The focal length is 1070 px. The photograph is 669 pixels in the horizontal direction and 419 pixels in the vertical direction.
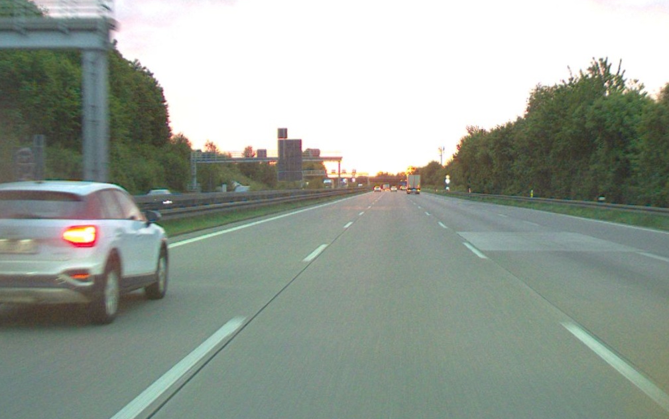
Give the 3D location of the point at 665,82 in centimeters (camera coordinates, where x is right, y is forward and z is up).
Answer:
(1831, 5794, 672)

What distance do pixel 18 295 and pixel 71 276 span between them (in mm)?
1407

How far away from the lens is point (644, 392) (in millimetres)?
7735

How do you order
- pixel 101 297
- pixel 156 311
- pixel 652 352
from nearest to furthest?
pixel 652 352, pixel 101 297, pixel 156 311

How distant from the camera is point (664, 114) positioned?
55460 millimetres

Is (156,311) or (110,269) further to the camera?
(156,311)

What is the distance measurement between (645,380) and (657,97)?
54.6 metres

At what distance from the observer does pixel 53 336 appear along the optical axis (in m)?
10.8

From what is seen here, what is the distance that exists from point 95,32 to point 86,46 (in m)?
0.48

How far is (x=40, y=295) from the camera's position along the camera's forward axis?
9540 mm

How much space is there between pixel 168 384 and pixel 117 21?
950 inches

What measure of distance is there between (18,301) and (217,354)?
1.72 metres

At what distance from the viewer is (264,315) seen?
12611 mm

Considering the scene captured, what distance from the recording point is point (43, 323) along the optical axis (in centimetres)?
975

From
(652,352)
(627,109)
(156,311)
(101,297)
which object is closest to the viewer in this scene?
(652,352)

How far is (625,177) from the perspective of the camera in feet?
217

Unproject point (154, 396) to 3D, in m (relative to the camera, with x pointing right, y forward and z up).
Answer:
(-1.27, 7.81, -1.27)

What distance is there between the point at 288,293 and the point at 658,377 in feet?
23.8

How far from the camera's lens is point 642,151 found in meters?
62.8

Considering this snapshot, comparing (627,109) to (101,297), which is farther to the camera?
(627,109)

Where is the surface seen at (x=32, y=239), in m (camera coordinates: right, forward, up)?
(-2.57, 9.43, -0.24)

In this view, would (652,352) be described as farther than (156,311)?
No

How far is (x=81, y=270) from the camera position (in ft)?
35.4
